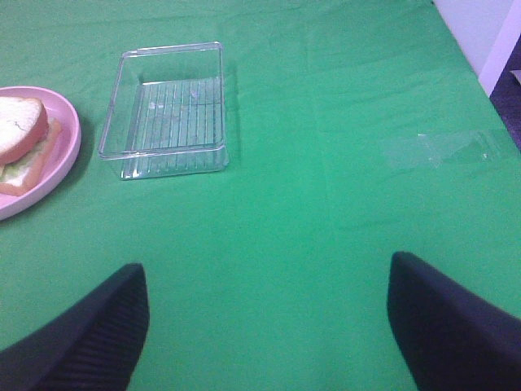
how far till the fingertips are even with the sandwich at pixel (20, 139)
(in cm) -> 32.5
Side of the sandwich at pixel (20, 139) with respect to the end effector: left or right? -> left
